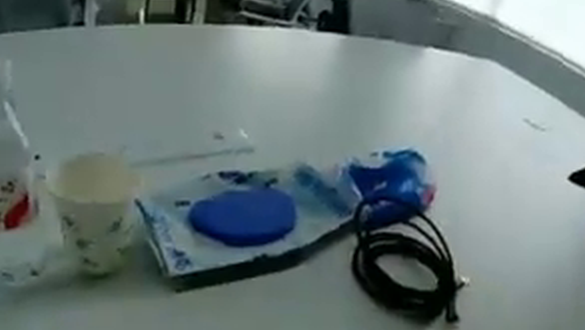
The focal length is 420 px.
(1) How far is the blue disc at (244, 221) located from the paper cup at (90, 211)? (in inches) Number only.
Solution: 5.7
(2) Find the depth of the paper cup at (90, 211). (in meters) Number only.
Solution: 0.300
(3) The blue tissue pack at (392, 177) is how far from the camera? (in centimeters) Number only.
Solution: 47.5
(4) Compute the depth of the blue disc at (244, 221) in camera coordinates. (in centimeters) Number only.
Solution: 39.1
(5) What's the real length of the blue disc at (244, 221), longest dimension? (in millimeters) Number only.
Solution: 101
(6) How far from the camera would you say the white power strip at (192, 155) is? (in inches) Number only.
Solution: 19.0
